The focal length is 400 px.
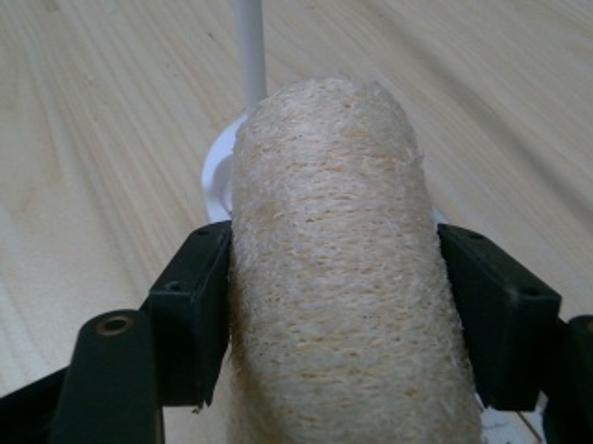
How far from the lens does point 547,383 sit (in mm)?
68

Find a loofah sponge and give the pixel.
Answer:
[332, 269]

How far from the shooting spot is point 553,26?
0.200 m

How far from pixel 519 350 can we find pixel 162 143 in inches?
5.65

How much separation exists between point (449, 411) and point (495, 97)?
0.156 metres

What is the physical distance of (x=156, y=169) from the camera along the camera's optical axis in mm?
158

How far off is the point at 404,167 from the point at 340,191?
0.018 meters

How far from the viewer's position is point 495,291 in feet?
0.234

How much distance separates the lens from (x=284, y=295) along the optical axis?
7.4 cm

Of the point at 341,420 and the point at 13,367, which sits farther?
the point at 13,367

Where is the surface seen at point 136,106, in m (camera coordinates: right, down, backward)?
(-0.069, -0.050, -0.171)

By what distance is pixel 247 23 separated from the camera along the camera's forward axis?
0.110 m

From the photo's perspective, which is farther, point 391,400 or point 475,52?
point 475,52

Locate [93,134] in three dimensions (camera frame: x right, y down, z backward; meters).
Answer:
(-0.084, -0.036, -0.164)

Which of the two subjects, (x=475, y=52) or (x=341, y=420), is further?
(x=475, y=52)

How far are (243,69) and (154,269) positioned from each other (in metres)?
0.074

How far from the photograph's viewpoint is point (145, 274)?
0.140 m

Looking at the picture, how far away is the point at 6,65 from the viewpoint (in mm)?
179
